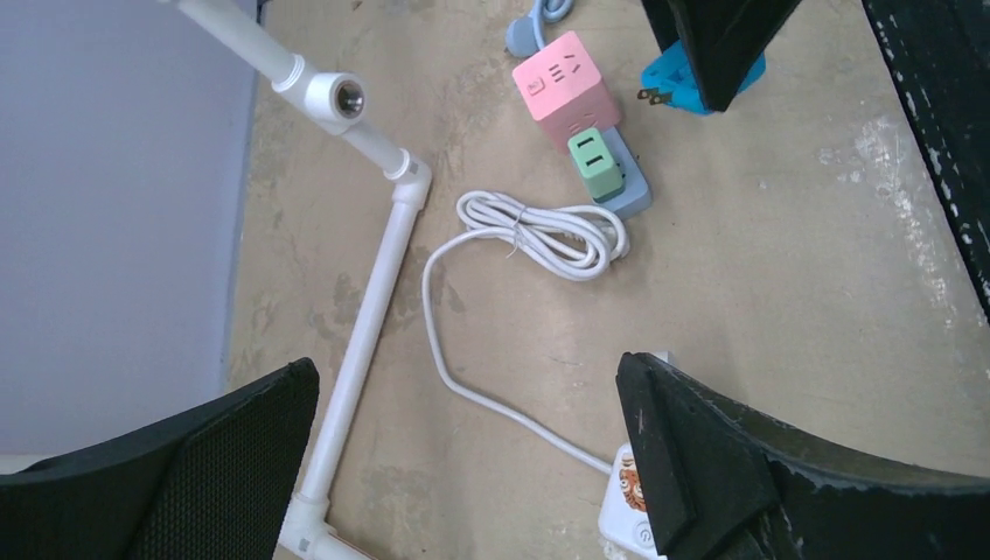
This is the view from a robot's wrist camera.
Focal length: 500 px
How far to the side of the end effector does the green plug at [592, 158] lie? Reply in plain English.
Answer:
Roughly 7.4 cm to the right for the green plug at [592, 158].
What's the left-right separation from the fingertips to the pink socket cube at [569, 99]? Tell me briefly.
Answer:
Estimate: 5.8 cm to the right.
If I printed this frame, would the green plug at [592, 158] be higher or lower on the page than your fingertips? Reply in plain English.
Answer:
The green plug at [592, 158] is higher in the frame.
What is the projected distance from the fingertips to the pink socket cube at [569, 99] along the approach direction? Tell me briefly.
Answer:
Approximately 27.0 cm.
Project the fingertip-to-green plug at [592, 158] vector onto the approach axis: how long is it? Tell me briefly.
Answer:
About 23.1 cm along the axis.
